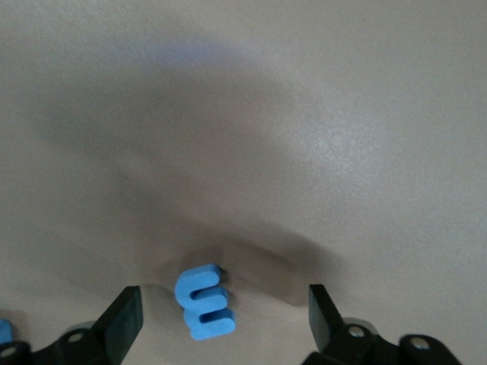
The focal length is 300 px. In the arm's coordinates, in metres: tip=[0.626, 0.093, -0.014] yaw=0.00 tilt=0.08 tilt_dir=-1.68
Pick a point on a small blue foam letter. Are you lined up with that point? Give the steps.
Small blue foam letter: at (205, 303)
Going straight down, the gripper lands at: (225, 290)
Error right in the picture ≈ -0.009 m
Error up in the picture ≈ 0.005 m (as if seen from straight overhead; perspective puts the point's pixel below the landing spot)
Picture right, in the arm's axes = (cos(yaw), sin(yaw)) = (cos(0.00), sin(0.00)) = (1.000, 0.000)
Picture up, in the arm's axes = (-sin(yaw), cos(yaw)) = (0.000, 1.000)
Move = error right * picture right + error up * picture up = -0.009 * (1.000, 0.000) + 0.005 * (0.000, 1.000) = (-0.009, 0.005) m
New position = tip + move = (0.626, 0.093) + (-0.009, 0.005) = (0.617, 0.098) m
Distance to move = sqrt((-0.009)^2 + 0.005^2) = 0.010 m
Lined up (within 0.02 m)? 0.010 < 0.02, so yes
